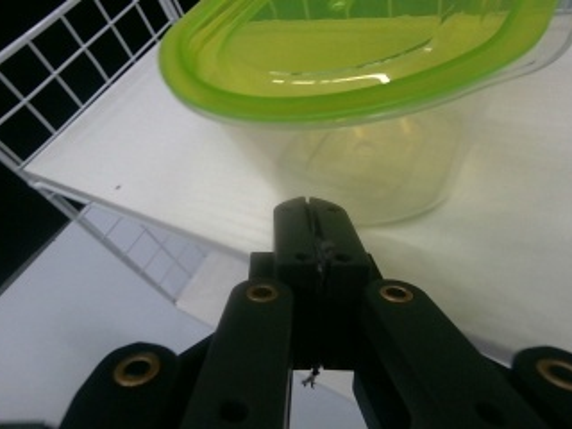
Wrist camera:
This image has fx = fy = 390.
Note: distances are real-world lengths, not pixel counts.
Straight-line distance, the spot at (9, 315) to the spot at (412, 27): 19.2 inches.
From where the picture was taken, the spot at (510, 99) is about 6.0 inches away.
The range from the camera to the spot at (201, 231) is 5.9 inches.
The distance separating the spot at (349, 299) and the spot at (395, 372) is roughly 0.8 inches.
From the lens, the spot at (349, 299) is about 3.1 inches away.
Measured from the camera, the spot at (74, 183) is 7.6 inches away.
distance from the spot at (74, 183) to the spot at (201, 231) is roughly 3.6 inches
